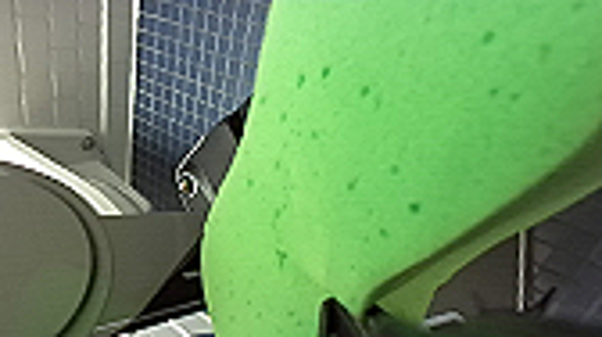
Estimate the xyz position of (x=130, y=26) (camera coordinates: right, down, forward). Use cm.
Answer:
(-56.4, -50.4, 108.6)

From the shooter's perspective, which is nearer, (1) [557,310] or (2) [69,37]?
(1) [557,310]

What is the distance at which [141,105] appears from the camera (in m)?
1.17

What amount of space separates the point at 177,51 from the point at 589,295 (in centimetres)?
119.2

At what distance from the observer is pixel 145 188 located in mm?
1283

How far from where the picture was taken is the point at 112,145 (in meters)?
1.20

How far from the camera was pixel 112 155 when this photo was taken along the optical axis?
48.07 inches

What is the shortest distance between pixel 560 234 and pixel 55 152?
1.34 meters

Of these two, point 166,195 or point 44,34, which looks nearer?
point 44,34

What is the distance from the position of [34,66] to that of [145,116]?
0.35 m

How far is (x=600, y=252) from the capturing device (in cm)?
54.5

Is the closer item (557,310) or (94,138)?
(557,310)

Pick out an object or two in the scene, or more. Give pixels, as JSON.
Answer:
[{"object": "bright green pitted foam sponge", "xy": [403, 134]}]

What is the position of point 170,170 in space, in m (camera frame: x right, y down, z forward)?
(-0.458, -0.004, 1.172)

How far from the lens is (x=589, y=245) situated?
21.59 inches

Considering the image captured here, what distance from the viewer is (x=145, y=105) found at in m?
1.16

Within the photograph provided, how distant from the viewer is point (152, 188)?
125.7 centimetres

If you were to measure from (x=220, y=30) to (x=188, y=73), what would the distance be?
0.626ft
